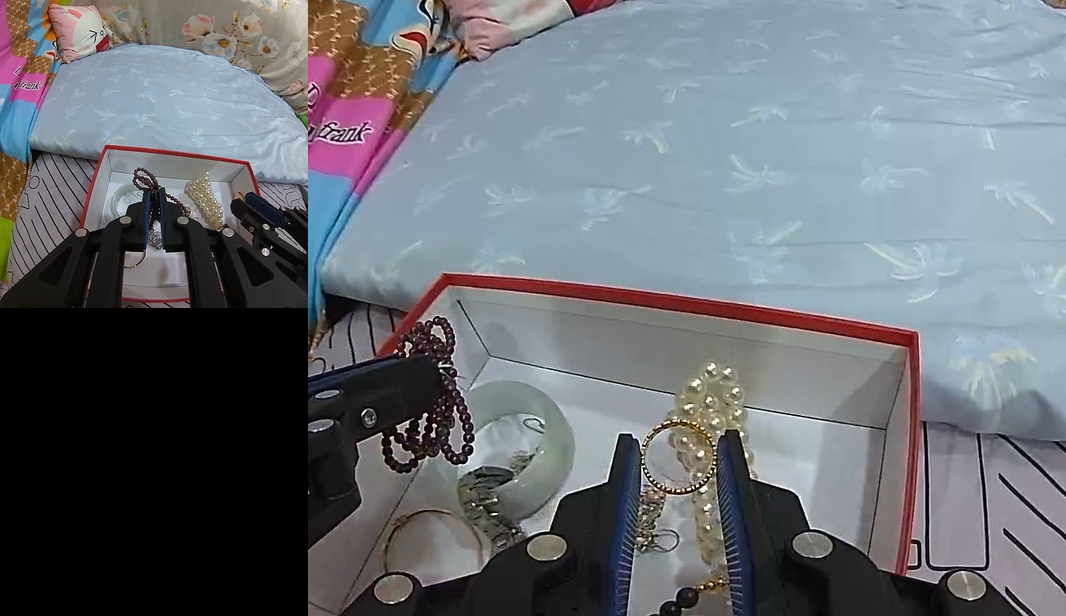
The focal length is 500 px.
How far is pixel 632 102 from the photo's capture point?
419 mm

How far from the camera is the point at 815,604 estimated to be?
0.219 feet

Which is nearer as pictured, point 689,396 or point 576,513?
point 576,513

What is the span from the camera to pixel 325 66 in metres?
0.410

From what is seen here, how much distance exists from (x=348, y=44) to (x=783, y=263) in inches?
22.46

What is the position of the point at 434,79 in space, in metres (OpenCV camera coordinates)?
(-0.331, -0.306, 0.564)

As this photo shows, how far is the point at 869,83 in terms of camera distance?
16.04 inches

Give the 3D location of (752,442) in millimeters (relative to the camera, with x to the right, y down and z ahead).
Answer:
(30, 60, 221)

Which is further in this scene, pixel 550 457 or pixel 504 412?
pixel 504 412

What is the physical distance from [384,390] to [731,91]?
37.7 centimetres

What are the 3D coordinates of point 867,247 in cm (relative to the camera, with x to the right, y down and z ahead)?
(9.5, -3.2, 25.3)

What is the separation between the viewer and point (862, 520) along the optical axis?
0.612ft

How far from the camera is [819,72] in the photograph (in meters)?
0.434

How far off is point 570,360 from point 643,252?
0.070 metres

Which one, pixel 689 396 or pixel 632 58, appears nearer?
pixel 689 396

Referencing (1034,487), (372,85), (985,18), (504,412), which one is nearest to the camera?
(1034,487)

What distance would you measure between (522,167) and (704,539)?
0.299 meters

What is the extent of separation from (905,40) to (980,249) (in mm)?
408

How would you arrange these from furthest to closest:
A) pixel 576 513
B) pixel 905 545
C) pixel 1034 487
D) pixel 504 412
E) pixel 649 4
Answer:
1. pixel 649 4
2. pixel 504 412
3. pixel 1034 487
4. pixel 905 545
5. pixel 576 513

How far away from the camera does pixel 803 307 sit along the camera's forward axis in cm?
23.1

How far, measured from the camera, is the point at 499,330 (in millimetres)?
256

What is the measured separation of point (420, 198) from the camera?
1.184ft

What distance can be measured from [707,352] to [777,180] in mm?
142
